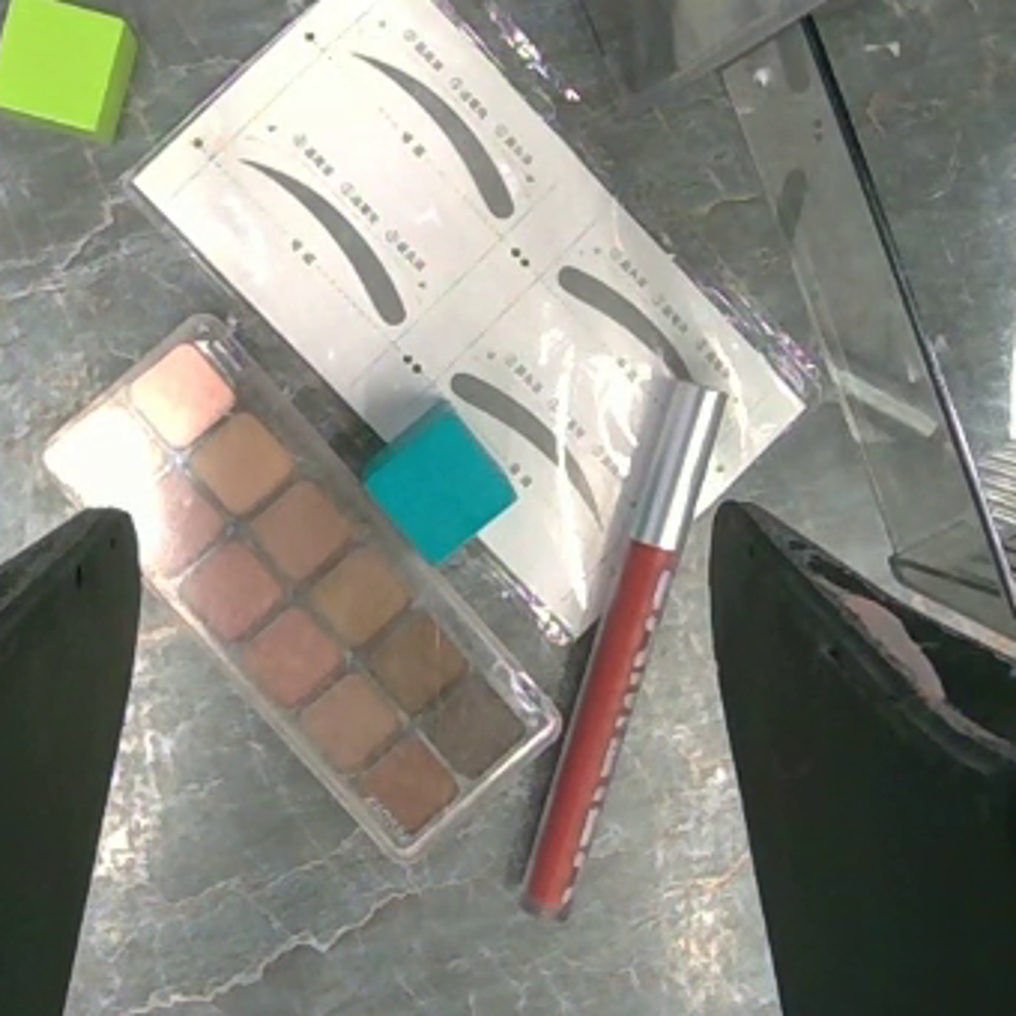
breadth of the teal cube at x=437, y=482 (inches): 1
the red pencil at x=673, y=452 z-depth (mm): 306
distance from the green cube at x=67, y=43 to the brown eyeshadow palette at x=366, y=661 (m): 0.15
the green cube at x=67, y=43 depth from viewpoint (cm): 27
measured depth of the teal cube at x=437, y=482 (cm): 28
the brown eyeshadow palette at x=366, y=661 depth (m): 0.30
